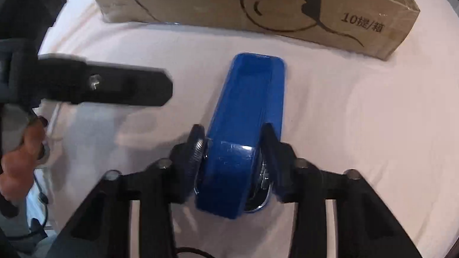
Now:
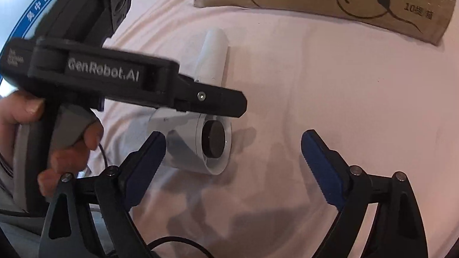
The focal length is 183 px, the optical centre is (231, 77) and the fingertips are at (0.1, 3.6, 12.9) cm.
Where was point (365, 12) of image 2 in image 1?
[285, 25]
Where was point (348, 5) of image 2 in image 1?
[261, 17]
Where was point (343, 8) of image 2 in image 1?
[255, 20]
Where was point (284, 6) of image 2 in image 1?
[184, 21]
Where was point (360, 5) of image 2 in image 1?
[278, 17]
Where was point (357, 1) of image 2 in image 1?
[273, 12]
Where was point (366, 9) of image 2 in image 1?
[286, 21]
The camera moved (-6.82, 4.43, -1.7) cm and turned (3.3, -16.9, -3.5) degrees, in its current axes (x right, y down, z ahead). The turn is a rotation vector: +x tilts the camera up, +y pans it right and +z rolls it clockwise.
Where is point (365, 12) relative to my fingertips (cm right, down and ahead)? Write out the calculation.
In image 1: (285, 25)
Lens distortion: too large to triangulate
Depth ~ 18.2 cm
Right of the camera ~ 17.8 cm
Down from the camera ~ -8.5 cm
Offset = (right, down, depth) - fingertips = (17.8, -8.5, 18.2) - (0.1, 3.6, 12.9) = (17.7, -12.1, 5.3) cm
Between the fingers? no
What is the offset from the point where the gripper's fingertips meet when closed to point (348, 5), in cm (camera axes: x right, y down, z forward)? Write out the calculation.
In image 1: (261, 17)
Lens distortion: too large to triangulate
Depth ~ 19.0 cm
Right of the camera ~ 15.4 cm
Down from the camera ~ -9.5 cm
Offset = (right, down, depth) - fingertips = (15.4, -9.5, 19.0) - (0.1, 3.6, 12.9) = (15.3, -13.1, 6.1) cm
Between the fingers? no
